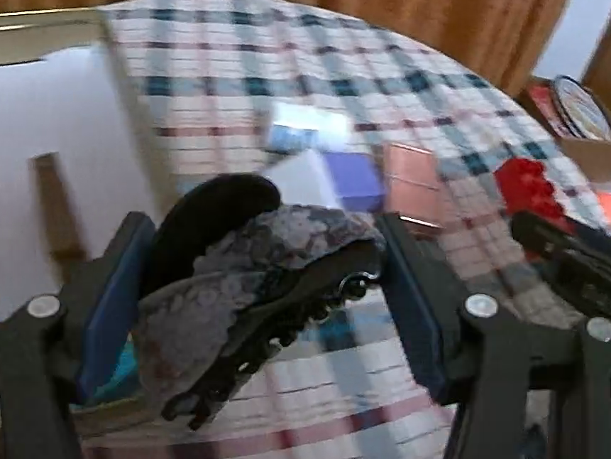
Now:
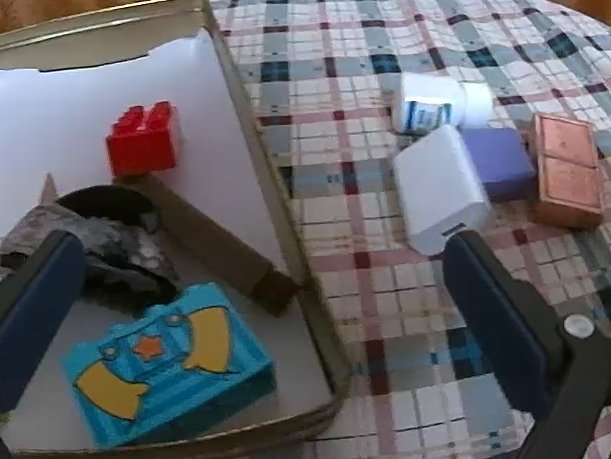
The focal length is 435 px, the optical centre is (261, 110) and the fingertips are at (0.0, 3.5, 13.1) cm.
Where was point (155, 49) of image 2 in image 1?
[51, 55]
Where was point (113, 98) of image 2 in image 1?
[9, 99]
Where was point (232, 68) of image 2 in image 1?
[127, 82]
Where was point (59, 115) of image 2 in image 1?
out of view
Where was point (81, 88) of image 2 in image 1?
out of view
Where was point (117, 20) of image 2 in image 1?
[19, 24]
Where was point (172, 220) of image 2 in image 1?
[62, 218]
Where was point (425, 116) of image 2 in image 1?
[290, 138]
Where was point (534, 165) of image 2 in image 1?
[383, 184]
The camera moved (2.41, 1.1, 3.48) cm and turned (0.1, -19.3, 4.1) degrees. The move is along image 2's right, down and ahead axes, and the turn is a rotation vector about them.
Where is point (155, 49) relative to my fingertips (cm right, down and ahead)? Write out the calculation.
Match in image 1: (51, 55)
Lens distortion: too large to triangulate
Depth ≈ 32.6 cm
Right of the camera ≈ -8.1 cm
Down from the camera ≈ -4.7 cm
From the fingertips = (right, down, depth) - fingertips = (-8.1, -4.7, 32.6) - (0.0, 3.5, 13.1) = (-8.1, -8.2, 19.5) cm
If I closed now, would that point be between the fingertips? no
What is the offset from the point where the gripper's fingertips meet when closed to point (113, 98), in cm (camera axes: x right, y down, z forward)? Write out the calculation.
Match in image 1: (9, 99)
Lens distortion: too large to triangulate
Depth ≈ 28.9 cm
Right of the camera ≈ -10.2 cm
Down from the camera ≈ -0.8 cm
From the fingertips = (right, down, depth) - fingertips = (-10.2, -0.8, 28.9) - (0.0, 3.5, 13.1) = (-10.2, -4.3, 15.8) cm
If I closed now, would that point be between the fingertips? no
